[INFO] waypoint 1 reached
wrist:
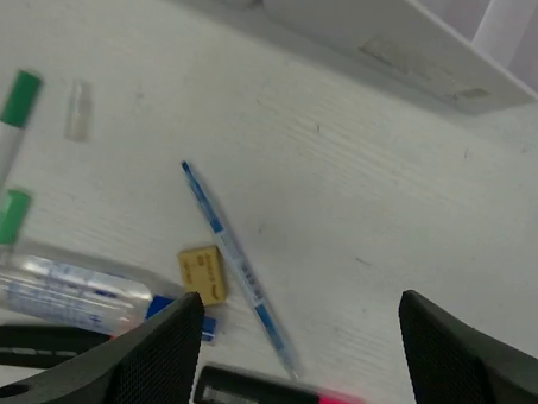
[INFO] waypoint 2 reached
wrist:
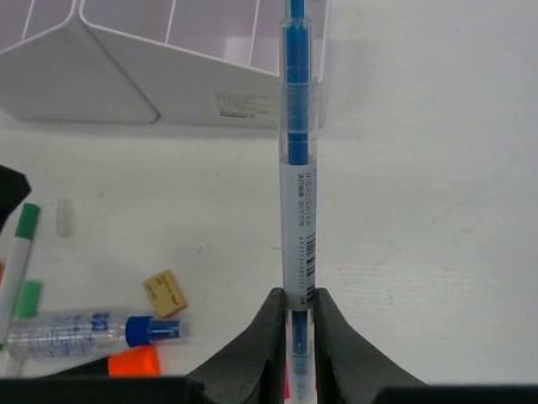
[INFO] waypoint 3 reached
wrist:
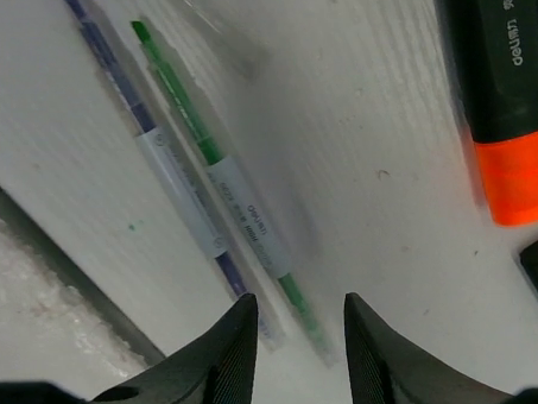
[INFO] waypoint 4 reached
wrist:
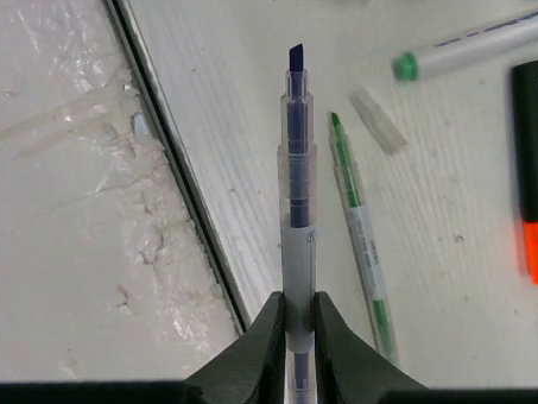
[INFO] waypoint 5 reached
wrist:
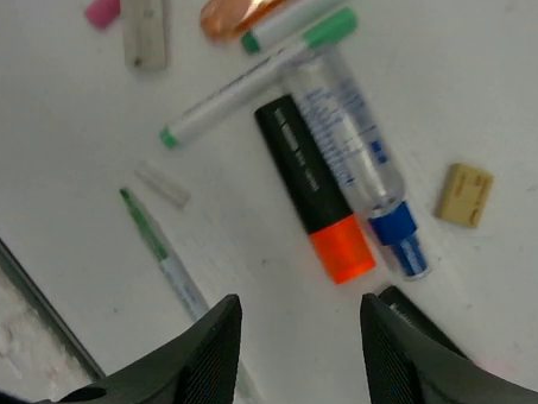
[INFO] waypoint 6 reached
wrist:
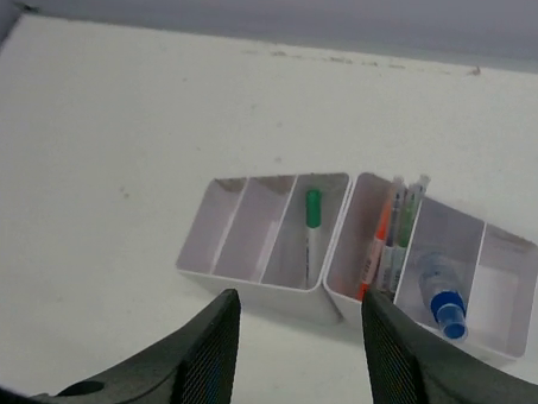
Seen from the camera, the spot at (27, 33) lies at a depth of 28.5 inches.
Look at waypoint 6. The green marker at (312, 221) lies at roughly 15.1 inches from the camera.
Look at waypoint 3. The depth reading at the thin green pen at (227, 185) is 6.1 inches.
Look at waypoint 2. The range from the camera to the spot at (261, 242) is 14.8 inches.
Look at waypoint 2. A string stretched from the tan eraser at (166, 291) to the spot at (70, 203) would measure 4.8 inches.
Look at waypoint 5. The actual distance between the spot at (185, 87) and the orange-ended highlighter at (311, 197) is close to 3.6 inches.
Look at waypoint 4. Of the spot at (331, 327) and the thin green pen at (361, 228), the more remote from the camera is the thin green pen at (361, 228).
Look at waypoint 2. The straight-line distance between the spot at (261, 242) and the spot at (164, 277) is 3.1 inches.
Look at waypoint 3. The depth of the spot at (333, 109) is 5.8 inches.
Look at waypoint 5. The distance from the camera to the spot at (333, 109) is 9.3 inches.
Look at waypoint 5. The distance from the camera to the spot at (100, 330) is 10.7 inches.
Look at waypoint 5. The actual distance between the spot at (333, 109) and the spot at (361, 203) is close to 2.0 inches.
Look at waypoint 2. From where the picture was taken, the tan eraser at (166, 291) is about 14.3 inches away.
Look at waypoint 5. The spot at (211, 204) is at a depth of 10.4 inches.
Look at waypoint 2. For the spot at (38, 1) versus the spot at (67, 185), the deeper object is the spot at (67, 185).
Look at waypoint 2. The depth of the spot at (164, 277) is 14.4 inches.
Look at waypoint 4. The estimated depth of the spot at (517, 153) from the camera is 8.4 inches.
